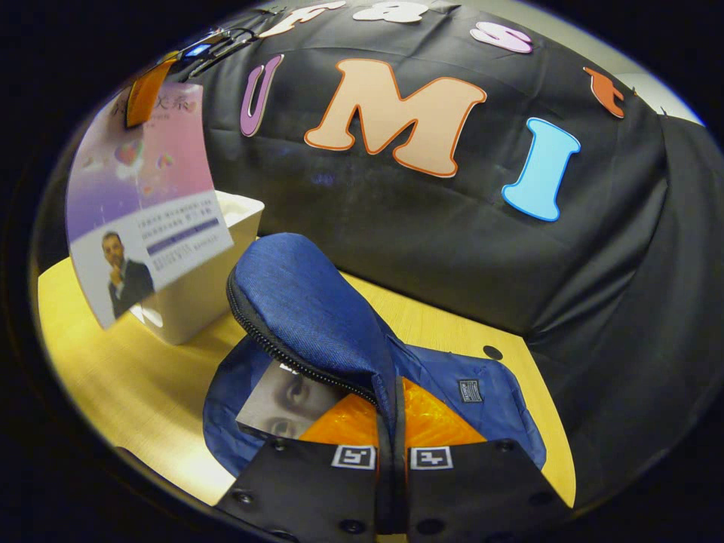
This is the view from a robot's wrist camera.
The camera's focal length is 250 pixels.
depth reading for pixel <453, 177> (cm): 49.3
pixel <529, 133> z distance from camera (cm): 38.4
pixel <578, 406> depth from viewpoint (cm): 44.7
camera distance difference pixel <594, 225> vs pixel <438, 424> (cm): 33.2
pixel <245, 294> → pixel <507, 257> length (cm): 59.4
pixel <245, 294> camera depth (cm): 11.5
